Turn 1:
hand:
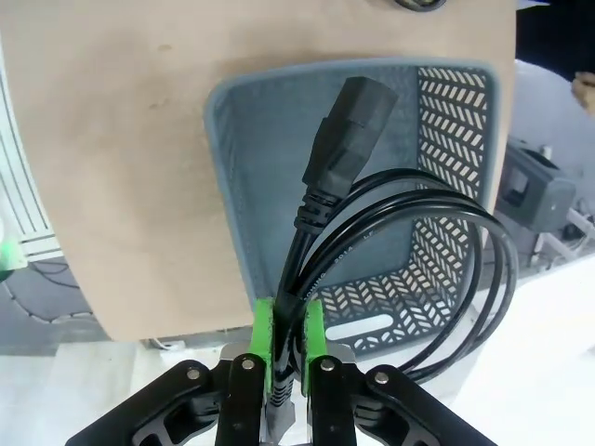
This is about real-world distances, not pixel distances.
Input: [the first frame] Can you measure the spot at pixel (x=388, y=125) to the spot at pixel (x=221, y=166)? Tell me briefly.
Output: Straight line: 21.0 centimeters.
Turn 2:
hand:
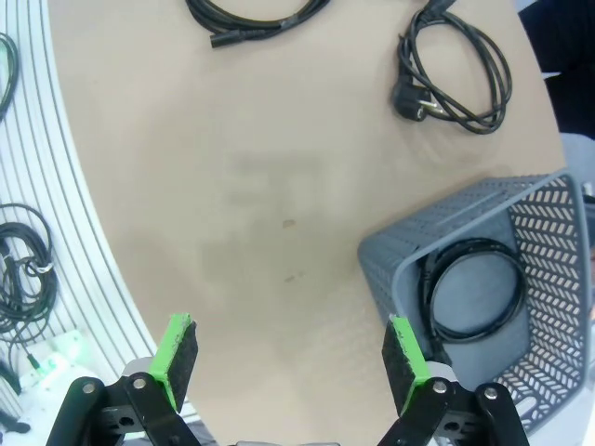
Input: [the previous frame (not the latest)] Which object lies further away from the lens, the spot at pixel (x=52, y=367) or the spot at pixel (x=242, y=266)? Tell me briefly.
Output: I think the spot at pixel (x=52, y=367).
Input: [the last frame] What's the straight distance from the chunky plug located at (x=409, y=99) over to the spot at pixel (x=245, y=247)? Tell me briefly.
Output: It's about 22.5 centimeters.
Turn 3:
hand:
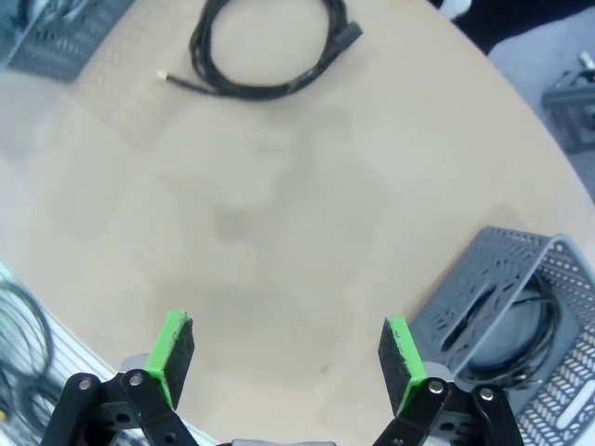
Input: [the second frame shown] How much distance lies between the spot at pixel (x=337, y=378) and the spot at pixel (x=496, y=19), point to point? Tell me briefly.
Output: approx 51.2 centimeters
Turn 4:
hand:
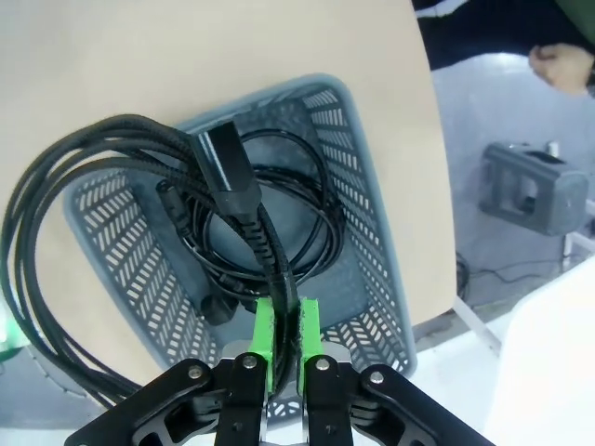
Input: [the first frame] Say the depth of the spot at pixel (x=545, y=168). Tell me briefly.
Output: Estimated at 112.6 centimeters.
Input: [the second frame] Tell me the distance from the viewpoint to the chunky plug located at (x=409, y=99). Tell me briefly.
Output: It's roughly 30.6 centimeters from the lens.
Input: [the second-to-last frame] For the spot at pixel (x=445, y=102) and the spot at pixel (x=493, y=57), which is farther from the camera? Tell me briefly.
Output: The spot at pixel (x=493, y=57) is more distant.
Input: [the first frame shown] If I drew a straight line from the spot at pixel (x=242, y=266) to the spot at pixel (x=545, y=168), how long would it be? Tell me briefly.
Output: Roughly 140.7 centimeters.
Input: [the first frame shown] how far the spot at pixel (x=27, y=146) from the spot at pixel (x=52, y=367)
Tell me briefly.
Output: My estimate is 177.1 centimeters.
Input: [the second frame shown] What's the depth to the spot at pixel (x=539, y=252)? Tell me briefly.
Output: Looks like 33.3 centimeters.
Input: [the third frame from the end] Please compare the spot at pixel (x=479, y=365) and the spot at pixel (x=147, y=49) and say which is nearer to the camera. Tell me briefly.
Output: Looks like the spot at pixel (x=147, y=49).
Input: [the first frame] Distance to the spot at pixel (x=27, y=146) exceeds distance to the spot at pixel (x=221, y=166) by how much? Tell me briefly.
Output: Estimated 6.4 centimeters.
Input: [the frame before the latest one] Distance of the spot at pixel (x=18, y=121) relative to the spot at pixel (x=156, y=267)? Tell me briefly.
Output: Close to 28.6 centimeters.
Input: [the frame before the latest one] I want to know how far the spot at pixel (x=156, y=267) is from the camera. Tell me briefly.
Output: Looks like 35.3 centimeters.
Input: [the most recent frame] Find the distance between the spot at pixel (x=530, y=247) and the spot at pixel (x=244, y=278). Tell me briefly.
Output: Around 173.7 centimeters.
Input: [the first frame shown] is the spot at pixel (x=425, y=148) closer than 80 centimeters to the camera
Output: yes
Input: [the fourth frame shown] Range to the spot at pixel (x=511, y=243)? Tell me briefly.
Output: 147.6 centimeters from the camera.
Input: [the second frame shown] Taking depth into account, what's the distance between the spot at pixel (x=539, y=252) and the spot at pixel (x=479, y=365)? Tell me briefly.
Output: roughly 17.7 centimeters
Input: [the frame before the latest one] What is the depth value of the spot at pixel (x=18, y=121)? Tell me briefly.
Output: 31.9 centimeters from the camera.
